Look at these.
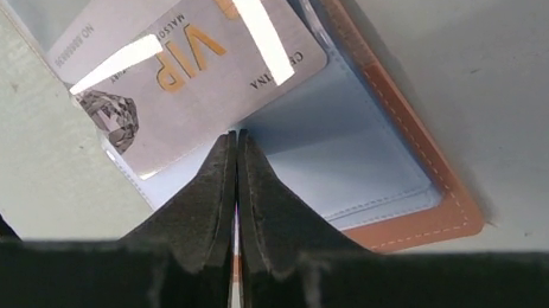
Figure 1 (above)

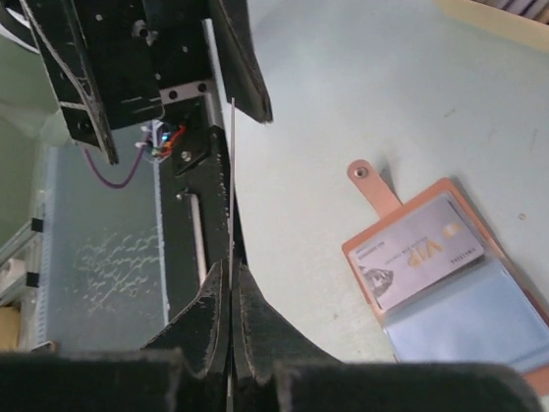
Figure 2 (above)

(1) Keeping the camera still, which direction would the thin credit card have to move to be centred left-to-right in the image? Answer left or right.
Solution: Left
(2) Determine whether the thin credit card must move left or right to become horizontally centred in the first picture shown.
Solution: Right
